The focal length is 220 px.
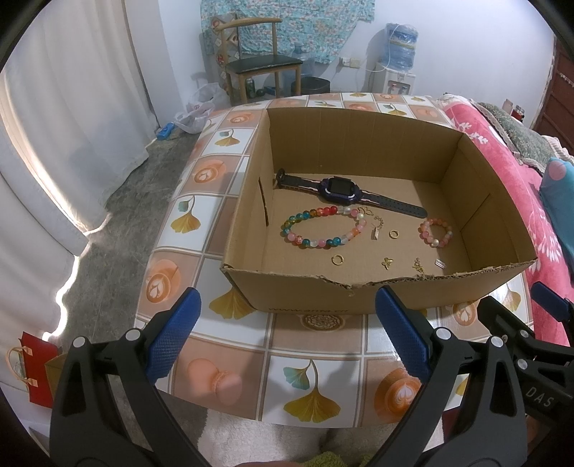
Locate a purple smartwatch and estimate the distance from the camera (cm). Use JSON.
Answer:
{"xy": [339, 190], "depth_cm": 28.4}

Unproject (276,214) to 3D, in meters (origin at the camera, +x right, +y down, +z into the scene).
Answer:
(-0.016, -0.019, 0.284)

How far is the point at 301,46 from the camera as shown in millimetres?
1255

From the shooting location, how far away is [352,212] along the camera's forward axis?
274 mm

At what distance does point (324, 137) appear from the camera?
0.274 m

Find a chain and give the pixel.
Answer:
(375,232)

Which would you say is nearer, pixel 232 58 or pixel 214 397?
pixel 214 397

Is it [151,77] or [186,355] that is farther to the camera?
[151,77]

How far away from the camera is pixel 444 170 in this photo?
11.27 inches

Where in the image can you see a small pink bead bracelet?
(436, 232)

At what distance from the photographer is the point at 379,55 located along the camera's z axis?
122.3 centimetres

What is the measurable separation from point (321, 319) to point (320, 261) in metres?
0.066

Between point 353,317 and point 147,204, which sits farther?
point 147,204

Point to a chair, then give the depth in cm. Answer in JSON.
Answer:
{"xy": [258, 65], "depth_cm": 96.3}

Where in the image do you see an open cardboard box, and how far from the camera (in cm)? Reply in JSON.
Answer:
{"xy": [305, 291], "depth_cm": 14.0}

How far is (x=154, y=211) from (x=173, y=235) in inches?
30.42

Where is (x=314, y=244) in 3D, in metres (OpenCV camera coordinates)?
(0.029, 0.018, 0.252)

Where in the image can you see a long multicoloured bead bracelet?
(325, 226)

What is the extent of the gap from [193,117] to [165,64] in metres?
0.456

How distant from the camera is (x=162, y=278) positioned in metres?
0.235

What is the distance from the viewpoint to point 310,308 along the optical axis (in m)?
0.182

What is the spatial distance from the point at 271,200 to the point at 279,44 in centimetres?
167.2

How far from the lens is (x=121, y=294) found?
0.653m
